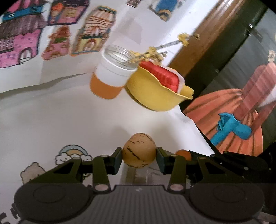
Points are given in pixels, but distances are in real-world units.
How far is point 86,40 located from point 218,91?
0.652 metres

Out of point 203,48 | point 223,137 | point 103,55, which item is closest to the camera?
point 103,55

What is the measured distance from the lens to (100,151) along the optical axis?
0.199 metres

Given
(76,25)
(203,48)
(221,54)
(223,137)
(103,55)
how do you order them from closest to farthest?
(76,25) → (103,55) → (203,48) → (221,54) → (223,137)

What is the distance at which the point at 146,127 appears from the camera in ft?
1.012

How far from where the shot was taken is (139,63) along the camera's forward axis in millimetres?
266

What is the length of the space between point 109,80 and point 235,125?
711 millimetres

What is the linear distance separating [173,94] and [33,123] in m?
0.288

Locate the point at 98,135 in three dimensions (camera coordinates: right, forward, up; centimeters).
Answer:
(-7.2, 21.8, -2.8)

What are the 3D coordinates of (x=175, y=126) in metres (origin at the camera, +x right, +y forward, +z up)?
(0.114, 0.386, -0.022)

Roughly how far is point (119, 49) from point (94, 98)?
128 mm

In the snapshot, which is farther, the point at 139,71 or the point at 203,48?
the point at 203,48

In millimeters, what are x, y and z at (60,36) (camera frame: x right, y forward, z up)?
(-117, 133, 125)

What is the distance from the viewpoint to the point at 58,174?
2.48 inches

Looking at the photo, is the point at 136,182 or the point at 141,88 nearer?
the point at 136,182

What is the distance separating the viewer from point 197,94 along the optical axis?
646mm

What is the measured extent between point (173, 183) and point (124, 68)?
224 millimetres

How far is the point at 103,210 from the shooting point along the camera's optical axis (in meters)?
0.041

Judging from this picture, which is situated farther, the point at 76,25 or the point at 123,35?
the point at 123,35

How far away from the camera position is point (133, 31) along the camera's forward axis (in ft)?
0.869

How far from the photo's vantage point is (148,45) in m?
0.369

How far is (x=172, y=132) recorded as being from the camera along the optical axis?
0.352 meters

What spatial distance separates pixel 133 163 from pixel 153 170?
0.327ft
